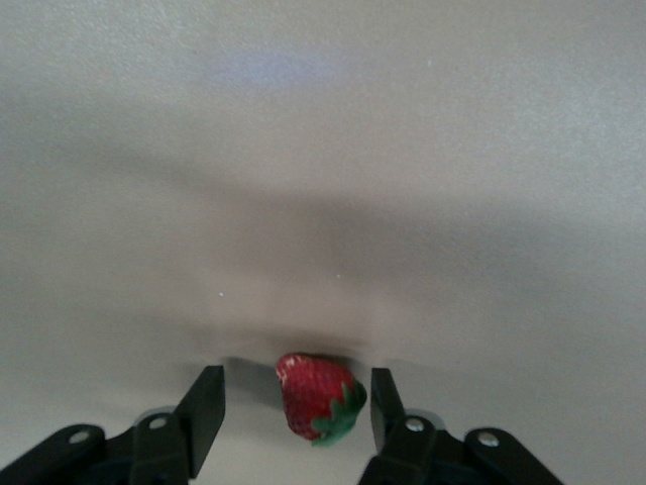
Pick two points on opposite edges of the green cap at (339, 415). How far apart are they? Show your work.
Actual size ~ 2.7 cm
Edge pixels: (315, 445), (363, 387)
Size in pixels = sqrt((363 - 315)**2 + (445 - 387)**2) = 75 px
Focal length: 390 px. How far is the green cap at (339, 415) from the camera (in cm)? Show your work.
Depth = focal length * actual size / size in pixels = 390 * 2.7 / 75 = 14.0 cm
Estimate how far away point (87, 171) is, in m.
0.137
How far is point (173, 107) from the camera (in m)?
0.132
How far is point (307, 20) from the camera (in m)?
0.126
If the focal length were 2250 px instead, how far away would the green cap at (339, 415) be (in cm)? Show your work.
Depth = focal length * actual size / size in pixels = 2250 * 2.7 / 75 = 81.0 cm
